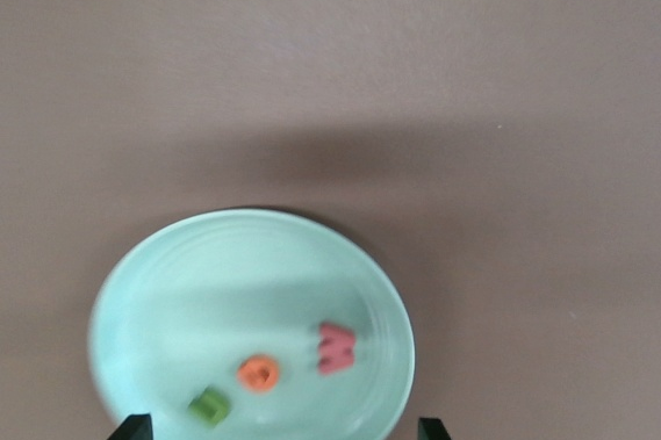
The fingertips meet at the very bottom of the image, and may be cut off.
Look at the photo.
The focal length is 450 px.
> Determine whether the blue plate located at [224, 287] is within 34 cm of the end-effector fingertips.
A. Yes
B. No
A. Yes
